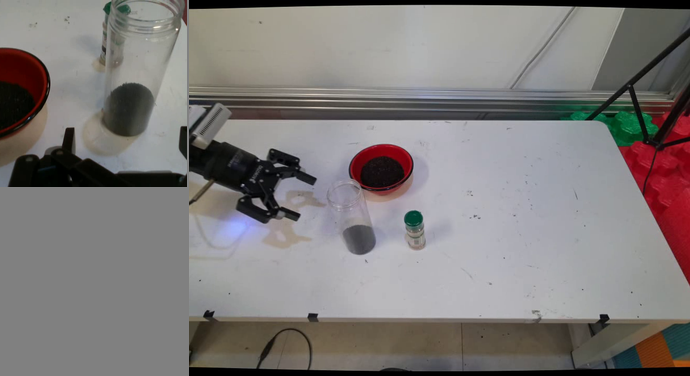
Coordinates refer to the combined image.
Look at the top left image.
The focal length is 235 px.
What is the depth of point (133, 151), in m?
0.31
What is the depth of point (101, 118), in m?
0.34
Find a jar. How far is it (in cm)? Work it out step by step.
Position in the image: (134, 74)
Edge pixels: (105, 59), (165, 70)
Apparent size = sqrt((165 - 105)**2 + (70 - 59)**2) = 61 px
Real size ~ 6.0 cm
Distance = focal length * real size / apparent size = 235 * 6.0 / 61 = 23.1 cm
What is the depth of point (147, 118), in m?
0.30
